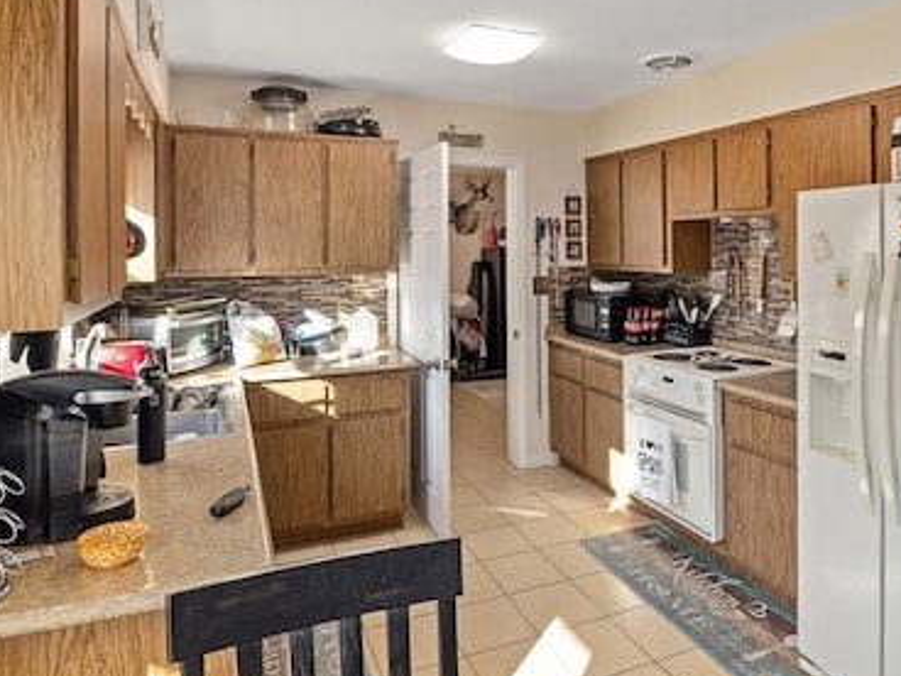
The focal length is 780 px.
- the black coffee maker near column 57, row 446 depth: 160.3 centimetres
